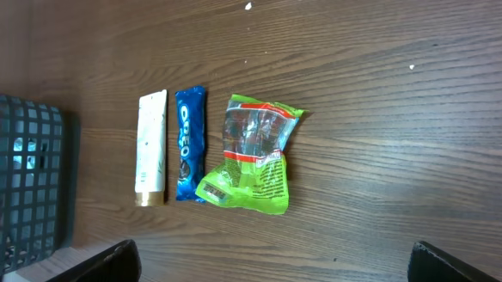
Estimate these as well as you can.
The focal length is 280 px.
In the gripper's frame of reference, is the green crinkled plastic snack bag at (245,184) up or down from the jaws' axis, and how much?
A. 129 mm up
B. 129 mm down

B

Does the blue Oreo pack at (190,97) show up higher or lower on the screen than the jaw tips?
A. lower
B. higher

B

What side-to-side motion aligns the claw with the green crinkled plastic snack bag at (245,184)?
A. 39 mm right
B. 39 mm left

B

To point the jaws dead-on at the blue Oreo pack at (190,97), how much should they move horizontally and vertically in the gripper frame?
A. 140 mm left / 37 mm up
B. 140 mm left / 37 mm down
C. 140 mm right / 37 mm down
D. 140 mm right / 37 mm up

B

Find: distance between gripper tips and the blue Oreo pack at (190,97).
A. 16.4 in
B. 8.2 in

A

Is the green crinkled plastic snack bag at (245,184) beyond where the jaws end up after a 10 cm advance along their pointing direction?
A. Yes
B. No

A

